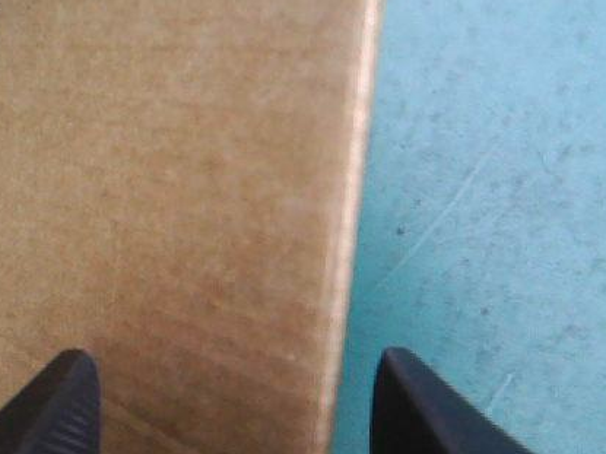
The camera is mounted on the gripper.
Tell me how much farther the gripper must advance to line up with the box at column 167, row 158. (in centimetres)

The box at column 167, row 158: 1.4 centimetres.

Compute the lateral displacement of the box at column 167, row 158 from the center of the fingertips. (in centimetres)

Best guess: 1.1 centimetres left.

